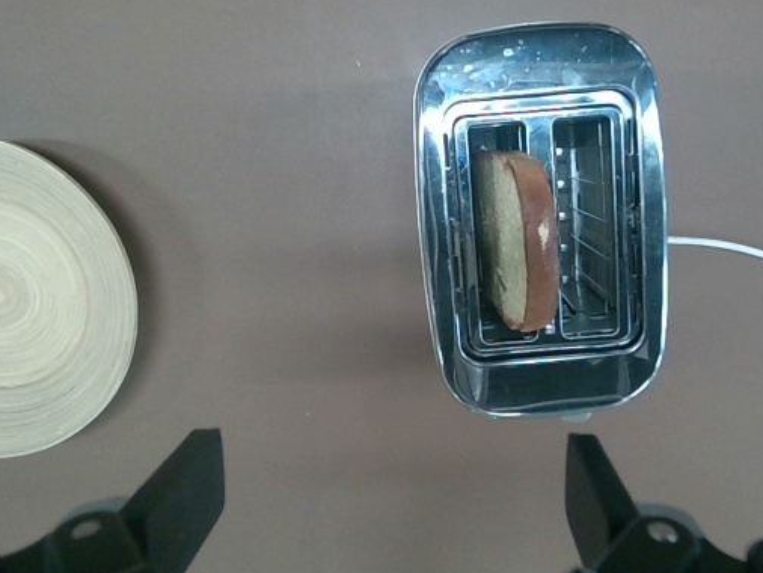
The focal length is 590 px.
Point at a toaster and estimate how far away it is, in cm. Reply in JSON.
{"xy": [539, 380], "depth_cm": 37.6}
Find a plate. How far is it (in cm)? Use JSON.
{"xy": [20, 294], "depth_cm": 55.2}
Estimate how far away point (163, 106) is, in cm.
53.3
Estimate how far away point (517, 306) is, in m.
0.337
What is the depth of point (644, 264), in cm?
36.7
